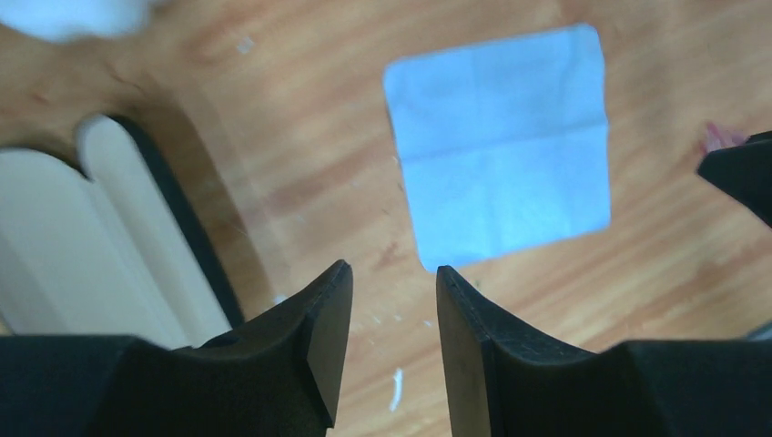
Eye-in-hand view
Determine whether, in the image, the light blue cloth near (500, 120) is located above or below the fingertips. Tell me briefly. In the image, the light blue cloth near (500, 120) is above the fingertips.
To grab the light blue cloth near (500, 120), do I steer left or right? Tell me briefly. Should be right.
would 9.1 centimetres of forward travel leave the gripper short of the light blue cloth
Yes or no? Yes.
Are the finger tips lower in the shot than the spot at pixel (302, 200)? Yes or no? Yes.
